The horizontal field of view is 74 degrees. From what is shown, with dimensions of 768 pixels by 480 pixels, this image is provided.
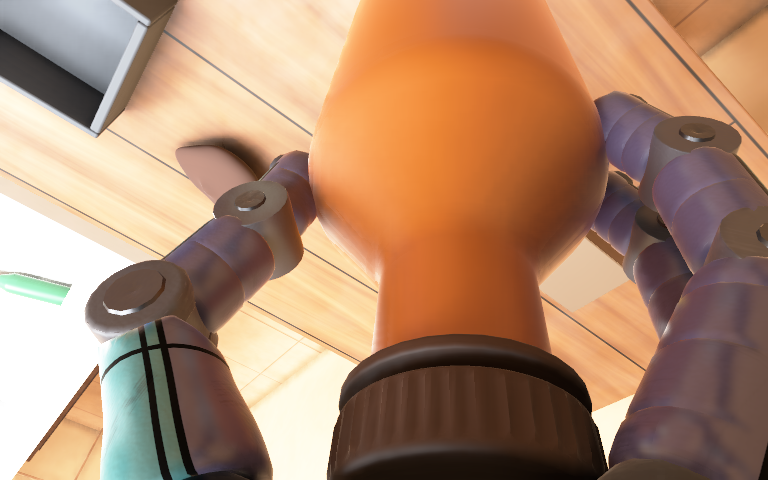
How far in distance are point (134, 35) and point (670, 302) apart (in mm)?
387

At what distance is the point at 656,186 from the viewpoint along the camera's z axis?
0.070m

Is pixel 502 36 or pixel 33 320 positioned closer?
pixel 502 36

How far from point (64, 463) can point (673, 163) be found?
9.795 feet

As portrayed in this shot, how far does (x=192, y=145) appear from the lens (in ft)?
1.549

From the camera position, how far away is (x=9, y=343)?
5.891 feet

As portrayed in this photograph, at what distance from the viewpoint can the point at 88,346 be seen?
114.5 cm

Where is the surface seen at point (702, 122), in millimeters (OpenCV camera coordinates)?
(45, -16, 72)

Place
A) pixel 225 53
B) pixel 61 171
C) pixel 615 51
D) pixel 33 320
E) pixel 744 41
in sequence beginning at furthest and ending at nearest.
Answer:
pixel 33 320 → pixel 744 41 → pixel 61 171 → pixel 225 53 → pixel 615 51

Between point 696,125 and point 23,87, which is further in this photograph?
point 23,87

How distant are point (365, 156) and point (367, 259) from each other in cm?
1.5

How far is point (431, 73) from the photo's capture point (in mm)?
72

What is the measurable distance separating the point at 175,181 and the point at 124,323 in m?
0.476

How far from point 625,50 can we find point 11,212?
0.978 meters

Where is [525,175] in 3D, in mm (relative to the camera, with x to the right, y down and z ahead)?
(19, -9, 69)

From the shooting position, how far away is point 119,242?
3.142ft

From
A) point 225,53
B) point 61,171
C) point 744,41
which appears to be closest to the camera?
point 225,53

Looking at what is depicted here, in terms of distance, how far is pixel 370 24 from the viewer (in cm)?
9.4

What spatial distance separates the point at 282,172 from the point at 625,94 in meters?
0.057

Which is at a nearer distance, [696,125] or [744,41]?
[696,125]

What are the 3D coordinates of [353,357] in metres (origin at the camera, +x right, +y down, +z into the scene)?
(-0.040, 0.153, 0.667)

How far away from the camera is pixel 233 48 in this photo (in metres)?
0.408

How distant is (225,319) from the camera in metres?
0.075
